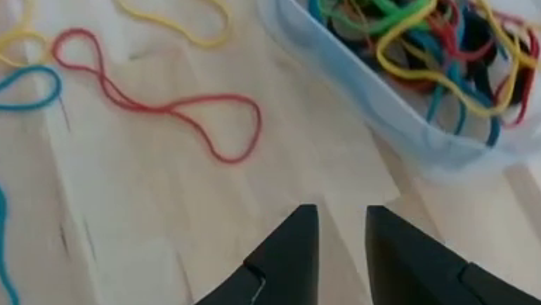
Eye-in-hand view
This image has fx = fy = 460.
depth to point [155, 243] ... 10 inches
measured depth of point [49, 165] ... 11 inches
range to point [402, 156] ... 11 inches
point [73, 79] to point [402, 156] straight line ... 8 inches
